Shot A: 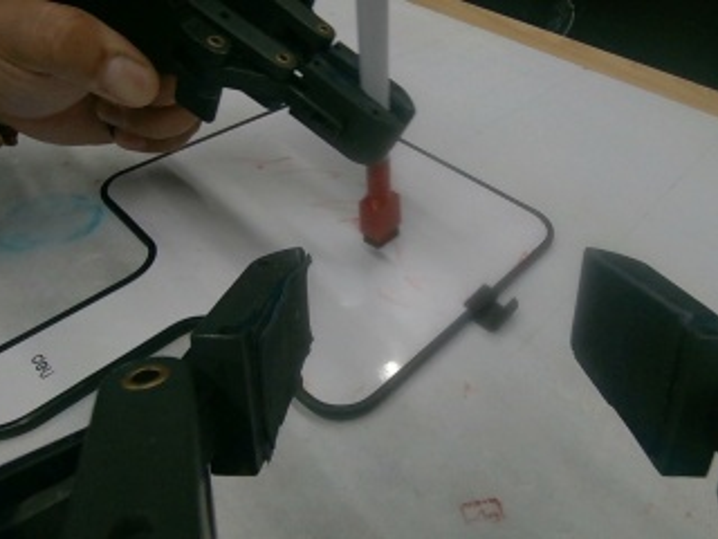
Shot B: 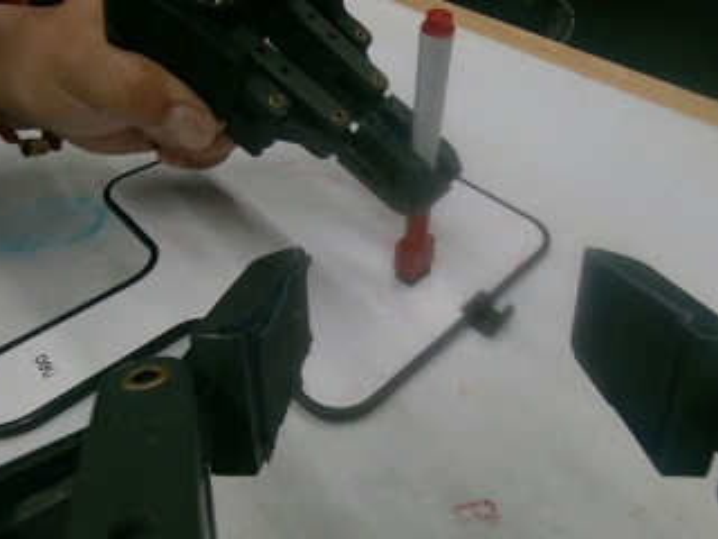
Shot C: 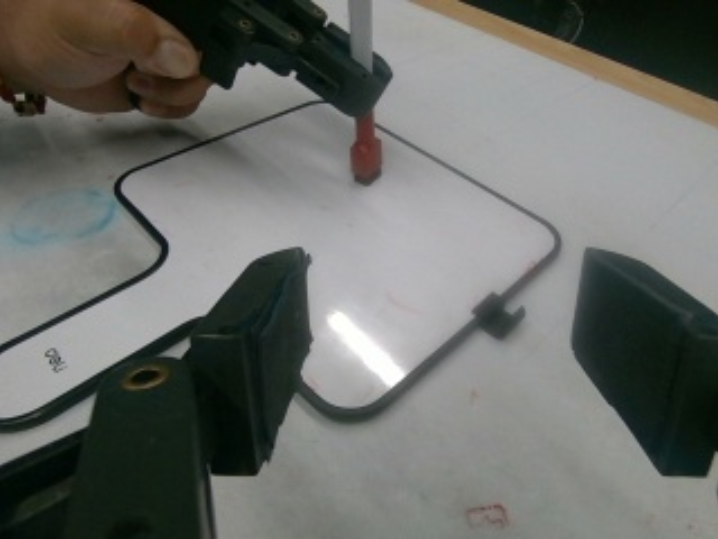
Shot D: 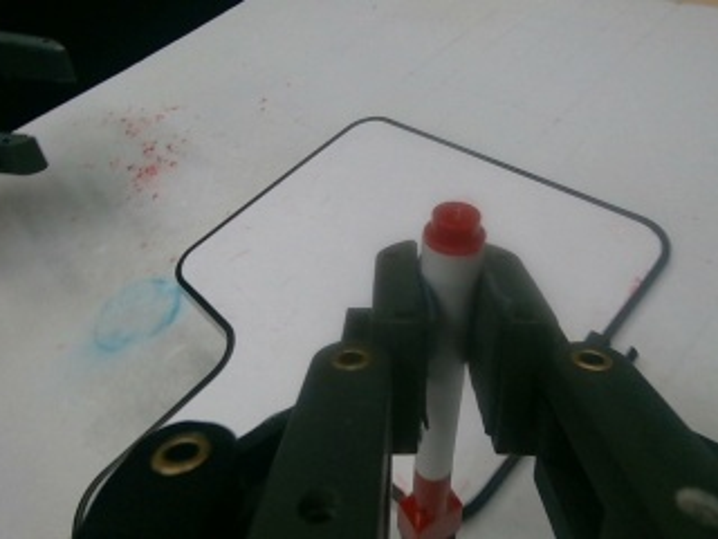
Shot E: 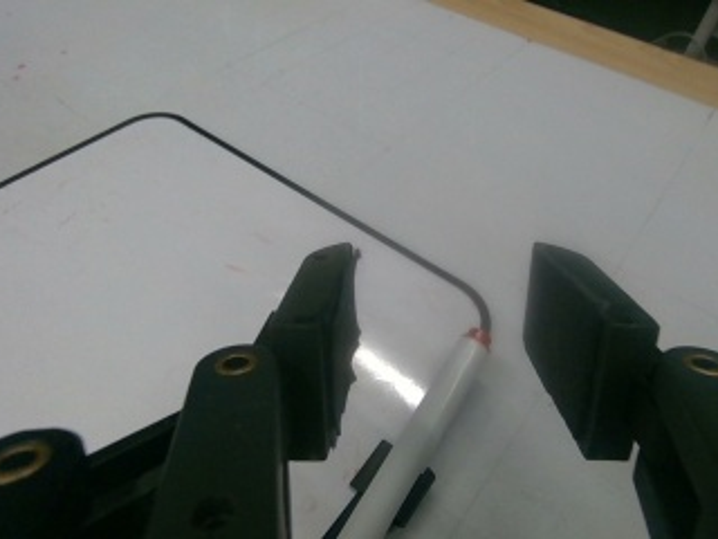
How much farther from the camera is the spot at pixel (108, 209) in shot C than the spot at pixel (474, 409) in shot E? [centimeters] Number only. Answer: 11.5
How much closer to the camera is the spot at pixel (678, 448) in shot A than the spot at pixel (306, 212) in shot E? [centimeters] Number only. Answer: 13.9
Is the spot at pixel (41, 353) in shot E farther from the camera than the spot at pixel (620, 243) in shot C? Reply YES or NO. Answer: NO
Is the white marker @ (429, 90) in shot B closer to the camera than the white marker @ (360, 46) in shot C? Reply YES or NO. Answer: YES
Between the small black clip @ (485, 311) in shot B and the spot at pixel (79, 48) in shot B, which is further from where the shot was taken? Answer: small black clip @ (485, 311) in shot B
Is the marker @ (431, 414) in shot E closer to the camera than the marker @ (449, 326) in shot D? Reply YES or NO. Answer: NO
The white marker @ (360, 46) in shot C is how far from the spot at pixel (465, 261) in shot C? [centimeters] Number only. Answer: 11.4
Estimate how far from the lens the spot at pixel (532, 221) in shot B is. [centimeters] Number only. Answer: 26.1
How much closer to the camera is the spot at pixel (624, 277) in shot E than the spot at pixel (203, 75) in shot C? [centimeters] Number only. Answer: 6.6
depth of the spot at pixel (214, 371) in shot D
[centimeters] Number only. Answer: 22.1
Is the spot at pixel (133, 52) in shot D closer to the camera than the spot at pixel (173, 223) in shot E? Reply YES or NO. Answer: NO
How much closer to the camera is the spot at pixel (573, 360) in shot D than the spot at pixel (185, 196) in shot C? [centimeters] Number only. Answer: 20.4
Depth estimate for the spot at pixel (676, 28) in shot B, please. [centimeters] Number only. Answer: 140.1
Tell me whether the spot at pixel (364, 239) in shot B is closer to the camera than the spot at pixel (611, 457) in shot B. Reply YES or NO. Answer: NO
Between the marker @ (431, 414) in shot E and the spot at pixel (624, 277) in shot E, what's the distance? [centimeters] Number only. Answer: 10.1
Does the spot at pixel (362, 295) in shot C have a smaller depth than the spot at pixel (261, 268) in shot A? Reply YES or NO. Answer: NO
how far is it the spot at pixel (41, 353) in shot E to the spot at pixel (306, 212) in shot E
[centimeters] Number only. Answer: 10.5
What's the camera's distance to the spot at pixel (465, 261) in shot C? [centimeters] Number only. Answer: 23.9
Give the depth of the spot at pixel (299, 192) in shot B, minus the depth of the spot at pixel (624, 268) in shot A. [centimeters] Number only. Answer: 19.8
